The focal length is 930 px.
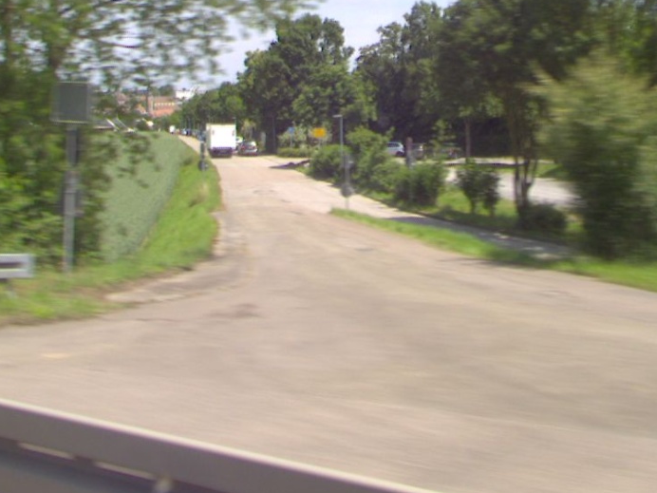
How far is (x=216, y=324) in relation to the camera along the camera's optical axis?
11.0 meters

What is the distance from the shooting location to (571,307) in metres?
12.5

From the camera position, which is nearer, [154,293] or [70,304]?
[70,304]

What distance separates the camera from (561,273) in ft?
53.8

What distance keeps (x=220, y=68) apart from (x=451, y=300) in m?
8.69

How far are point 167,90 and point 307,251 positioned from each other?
4.86 m

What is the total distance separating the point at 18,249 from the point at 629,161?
10518 mm

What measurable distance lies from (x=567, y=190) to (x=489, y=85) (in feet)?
54.4

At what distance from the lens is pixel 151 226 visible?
44067 mm

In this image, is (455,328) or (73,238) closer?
(455,328)

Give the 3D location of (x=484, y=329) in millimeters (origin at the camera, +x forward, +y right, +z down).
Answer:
(10806, 1768, 883)

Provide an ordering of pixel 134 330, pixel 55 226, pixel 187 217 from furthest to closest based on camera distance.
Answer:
pixel 187 217
pixel 55 226
pixel 134 330

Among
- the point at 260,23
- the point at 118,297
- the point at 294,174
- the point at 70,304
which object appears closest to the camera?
the point at 70,304

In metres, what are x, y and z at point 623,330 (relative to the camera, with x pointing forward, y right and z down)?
(11.07, 3.42, 0.91)

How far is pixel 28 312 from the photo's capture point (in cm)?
1170

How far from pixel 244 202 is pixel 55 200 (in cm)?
3209

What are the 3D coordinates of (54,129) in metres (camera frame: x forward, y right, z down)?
(15.79, -4.71, -1.93)

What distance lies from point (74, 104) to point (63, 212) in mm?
1582

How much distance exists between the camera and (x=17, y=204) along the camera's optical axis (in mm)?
14609

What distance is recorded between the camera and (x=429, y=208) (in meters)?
42.2

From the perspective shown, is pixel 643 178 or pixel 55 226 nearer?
pixel 55 226

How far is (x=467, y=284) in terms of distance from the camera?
14862 millimetres

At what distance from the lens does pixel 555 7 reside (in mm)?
30292
